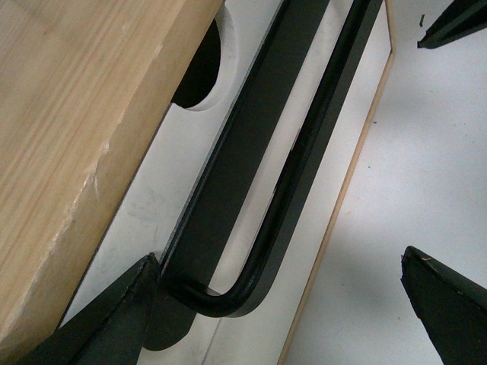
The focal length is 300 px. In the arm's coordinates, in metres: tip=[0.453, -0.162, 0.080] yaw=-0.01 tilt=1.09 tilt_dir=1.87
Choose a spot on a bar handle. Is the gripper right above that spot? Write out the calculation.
Bar handle: at (229, 300)
Where the gripper would land: (269, 250)
Gap right in the picture ≈ -0.012 m
Gap up in the picture ≈ -0.015 m
Picture right, in the arm's axes = (cos(yaw), sin(yaw)) = (cos(-0.01), sin(-0.01)) = (1.000, -0.010)
Picture up, in the arm's axes = (-sin(yaw), cos(yaw)) = (0.010, 1.000)
Move = gap right × picture right + gap up × picture up = -0.012 × (1.000, -0.010) + (-0.015) × (0.010, 1.000) = (-0.012, -0.015) m
Goal = tip + move = (0.453, -0.162) + (-0.012, -0.015) = (0.441, -0.177) m
Length of the move = √((-0.012)² + (-0.015)²) = 0.019 m
Lined up (within 0.02 m)? 0.019 < 0.02, so yes
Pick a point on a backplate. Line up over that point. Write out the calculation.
Backplate: at (221, 229)
Where the gripper would land: (269, 250)
Gap right in the picture ≈ -0.021 m
Gap up in the picture ≈ 0.012 m
Picture right, in the arm's axes = (cos(yaw), sin(yaw)) = (cos(-0.01), sin(-0.01)) = (1.000, -0.010)
Picture up, in the arm's axes = (-sin(yaw), cos(yaw)) = (0.010, 1.000)
Move = gap right × picture right + gap up × picture up = -0.021 × (1.000, -0.010) + 0.012 × (0.010, 1.000) = (-0.021, 0.012) m
Goal = tip + move = (0.453, -0.162) + (-0.021, 0.012) = (0.432, -0.150) m
Length of the move = √((-0.021)² + 0.012²) = 0.024 m
Already lined up (within 0.02 m)? 0.024 ≥ 0.02, so no
